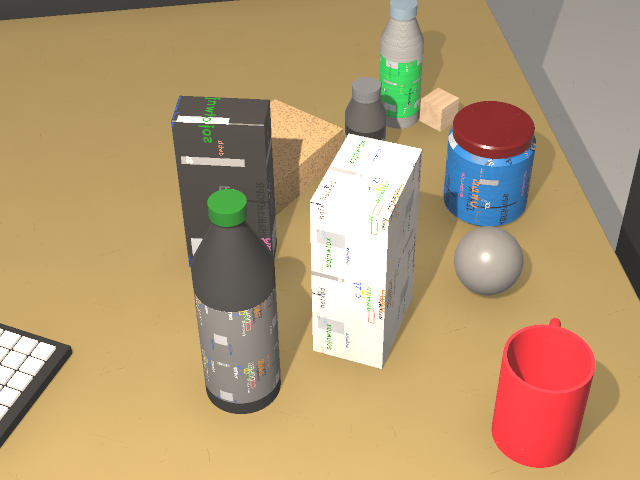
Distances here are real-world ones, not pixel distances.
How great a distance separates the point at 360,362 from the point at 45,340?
0.956 ft

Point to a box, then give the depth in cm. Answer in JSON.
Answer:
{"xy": [364, 248], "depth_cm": 89.7}

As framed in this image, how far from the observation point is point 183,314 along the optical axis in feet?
3.424

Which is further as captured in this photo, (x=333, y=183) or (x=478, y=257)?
(x=478, y=257)

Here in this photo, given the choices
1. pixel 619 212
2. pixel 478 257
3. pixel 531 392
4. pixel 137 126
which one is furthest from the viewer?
pixel 619 212

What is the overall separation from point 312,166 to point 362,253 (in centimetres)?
28.6

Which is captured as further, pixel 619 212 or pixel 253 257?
pixel 619 212

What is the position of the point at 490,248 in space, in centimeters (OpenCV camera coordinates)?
(16.0, 0.8, 101.5)

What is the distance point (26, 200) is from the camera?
1171 millimetres

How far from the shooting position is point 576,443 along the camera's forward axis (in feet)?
3.012

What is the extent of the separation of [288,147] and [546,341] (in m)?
0.389

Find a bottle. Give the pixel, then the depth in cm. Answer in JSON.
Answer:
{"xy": [236, 309], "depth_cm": 86.4}

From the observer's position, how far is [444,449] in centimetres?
92.4

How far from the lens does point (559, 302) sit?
105.0 cm

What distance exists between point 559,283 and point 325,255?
278 millimetres

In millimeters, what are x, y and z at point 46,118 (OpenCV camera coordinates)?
(-323, -144, 1281)

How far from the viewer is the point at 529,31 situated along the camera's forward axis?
9.372 ft

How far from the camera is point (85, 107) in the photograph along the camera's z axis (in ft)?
4.256

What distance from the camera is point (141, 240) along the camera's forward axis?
1.122m
